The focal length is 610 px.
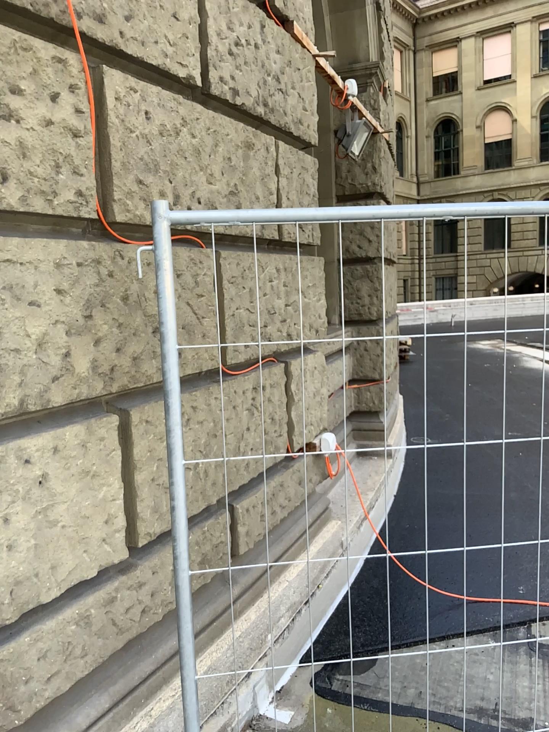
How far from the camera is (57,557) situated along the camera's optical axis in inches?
64.8

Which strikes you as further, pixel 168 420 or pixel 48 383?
pixel 48 383

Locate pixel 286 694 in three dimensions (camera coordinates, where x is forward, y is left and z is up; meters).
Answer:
(2.60, -0.04, -1.40)

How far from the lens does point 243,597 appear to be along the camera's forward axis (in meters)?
2.56

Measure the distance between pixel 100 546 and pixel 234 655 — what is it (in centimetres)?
86

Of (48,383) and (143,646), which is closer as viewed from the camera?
(48,383)

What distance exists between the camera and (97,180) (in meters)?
1.78

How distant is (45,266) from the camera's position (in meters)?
1.62

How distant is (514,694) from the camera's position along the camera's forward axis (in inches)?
99.6

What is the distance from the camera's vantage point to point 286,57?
9.47 ft

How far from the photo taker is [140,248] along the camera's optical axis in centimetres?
194

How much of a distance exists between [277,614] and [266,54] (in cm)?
248

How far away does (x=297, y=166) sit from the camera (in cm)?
306

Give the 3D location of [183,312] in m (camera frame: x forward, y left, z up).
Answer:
(2.27, 0.34, 0.19)

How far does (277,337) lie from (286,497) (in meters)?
0.78

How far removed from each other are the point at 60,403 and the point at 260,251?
1.40m

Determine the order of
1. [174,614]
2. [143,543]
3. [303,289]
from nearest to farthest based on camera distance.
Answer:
[143,543] → [174,614] → [303,289]

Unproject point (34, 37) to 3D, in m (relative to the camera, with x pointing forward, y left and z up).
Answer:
(1.57, 0.62, 0.84)

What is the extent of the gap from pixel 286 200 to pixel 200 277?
0.89 metres

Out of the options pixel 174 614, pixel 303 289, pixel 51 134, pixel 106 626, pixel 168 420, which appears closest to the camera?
pixel 168 420

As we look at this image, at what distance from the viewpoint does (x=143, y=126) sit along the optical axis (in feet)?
6.31

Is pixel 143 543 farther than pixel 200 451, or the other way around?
pixel 200 451

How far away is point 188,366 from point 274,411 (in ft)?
2.30
